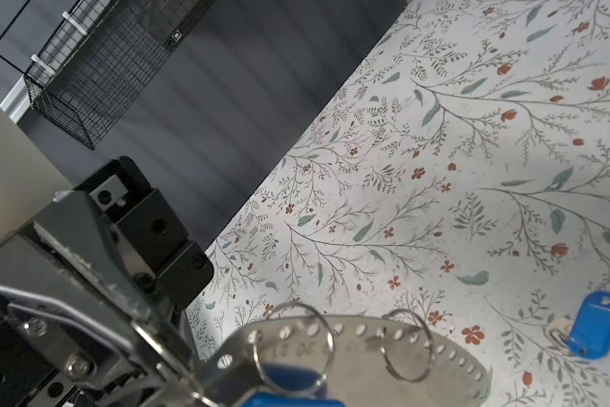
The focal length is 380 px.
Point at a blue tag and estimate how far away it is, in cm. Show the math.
Position in the image: (601, 312)
Edges: (584, 358), (609, 292)
Apparent size = √((609 - 584)² + (358 - 292)²) = 71 px
Actual size ≈ 4.9 cm
Distance = focal length · actual size / apparent size = 380 · 4.9 / 71 = 26.2 cm
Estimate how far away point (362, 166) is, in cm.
53.5
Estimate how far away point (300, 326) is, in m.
0.122
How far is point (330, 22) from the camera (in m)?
0.719
